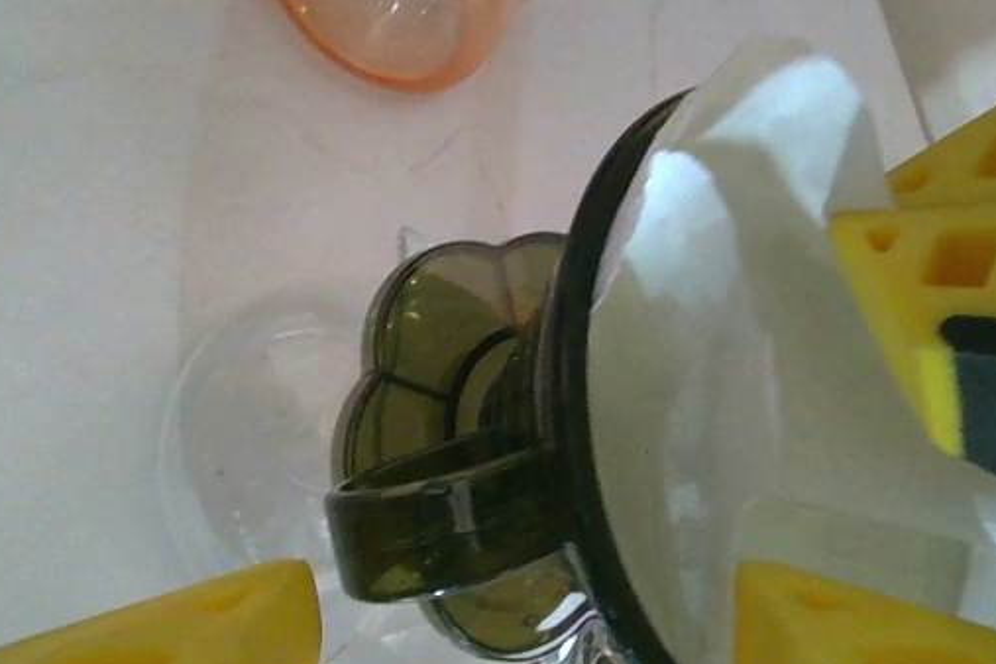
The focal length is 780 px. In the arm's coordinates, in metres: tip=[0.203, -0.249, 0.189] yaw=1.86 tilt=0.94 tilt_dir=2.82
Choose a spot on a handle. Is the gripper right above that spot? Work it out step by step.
Handle: pixel (439, 519)
Going straight down, the gripper lands at: (514, 598)
Offset right in the picture ~ -0.010 m
Offset up in the picture ~ 0.009 m
Picture right, in the arm's axes = (cos(yaw), sin(yaw)) = (cos(1.86), sin(1.86)) = (-0.285, 0.958)
Picture up, in the arm's axes = (-sin(yaw), cos(yaw)) = (-0.958, -0.285)
Move = offset right * picture right + offset up * picture up = -0.010 * (-0.285, 0.958) + 0.009 * (-0.958, -0.285) = (-0.006, -0.012) m
Goal = tip + move = (0.203, -0.249) + (-0.006, -0.012) = (0.197, -0.261) m
Distance to move = sqrt((-0.006)**2 + (-0.012)**2) = 0.013 m
Lined up (within 0.02 m)? 0.013 < 0.02, so yes
